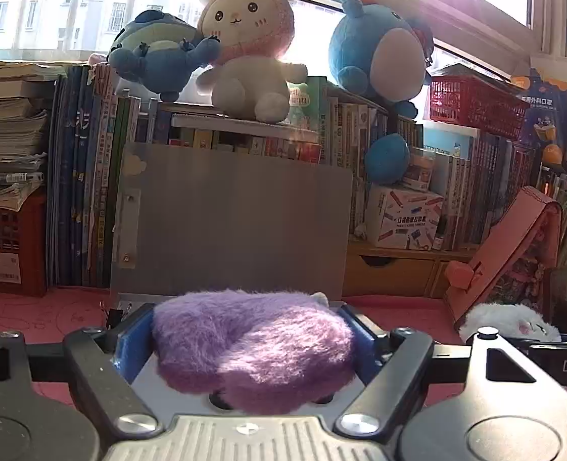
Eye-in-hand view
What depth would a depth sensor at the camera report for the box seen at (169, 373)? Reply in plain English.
It's 4.4in away.

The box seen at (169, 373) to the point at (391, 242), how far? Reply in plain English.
I'd say 21.1in.

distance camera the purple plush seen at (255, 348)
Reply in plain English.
The purple plush seen at (255, 348) sits about 4.5in away.

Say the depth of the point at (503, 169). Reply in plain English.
Looks like 26.8in.

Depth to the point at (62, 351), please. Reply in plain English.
Somewhere near 3.3in.

